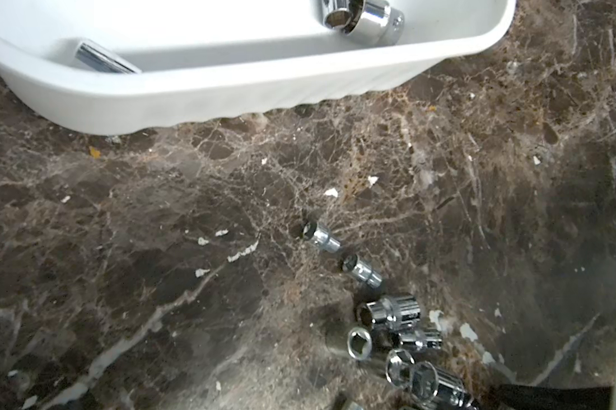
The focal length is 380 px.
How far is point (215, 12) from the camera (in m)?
0.189
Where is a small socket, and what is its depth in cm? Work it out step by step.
Location: (353, 264)
Opposite edges: (344, 259), (381, 283)
Apparent span = sqrt((381 - 344)**2 + (283 - 259)**2) = 44 px
True span ~ 2.4 cm
Distance = focal length * true span / apparent span = 380 * 2.4 / 44 = 20.7 cm
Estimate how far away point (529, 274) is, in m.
0.248
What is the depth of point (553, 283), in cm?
25.5
